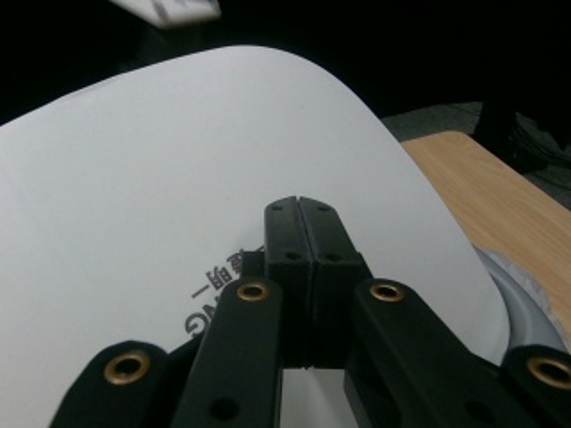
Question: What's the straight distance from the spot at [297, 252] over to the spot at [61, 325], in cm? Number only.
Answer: 7.1

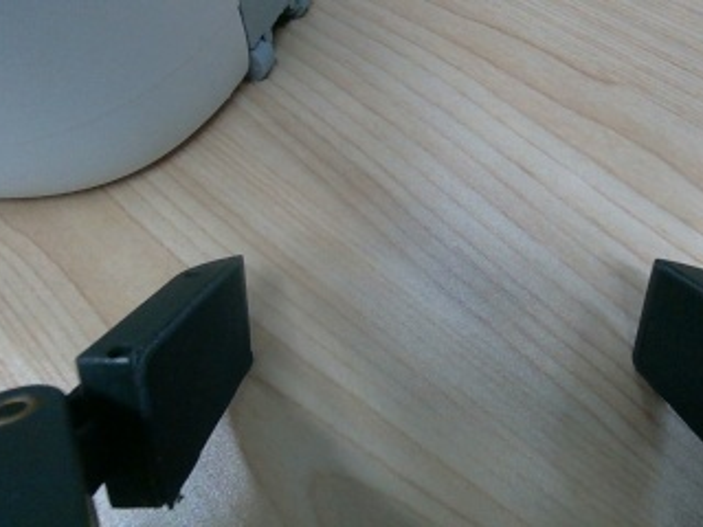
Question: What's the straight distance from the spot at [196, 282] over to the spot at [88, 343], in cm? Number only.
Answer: 4.7

